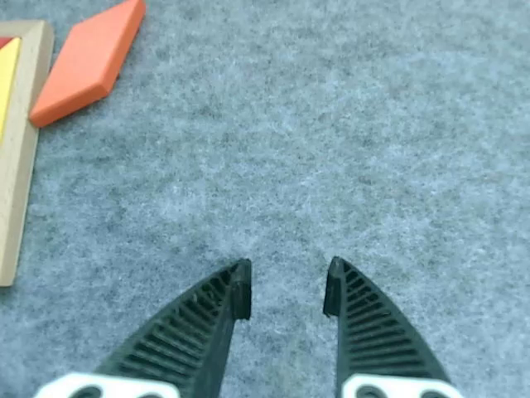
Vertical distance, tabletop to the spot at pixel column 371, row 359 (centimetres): 5.7
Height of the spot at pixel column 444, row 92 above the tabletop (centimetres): 0.0
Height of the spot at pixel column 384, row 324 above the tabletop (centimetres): 4.9
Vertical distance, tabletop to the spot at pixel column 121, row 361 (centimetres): 6.0
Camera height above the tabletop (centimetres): 14.8
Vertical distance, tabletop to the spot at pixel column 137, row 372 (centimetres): 6.2
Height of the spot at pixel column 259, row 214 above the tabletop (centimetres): 0.0
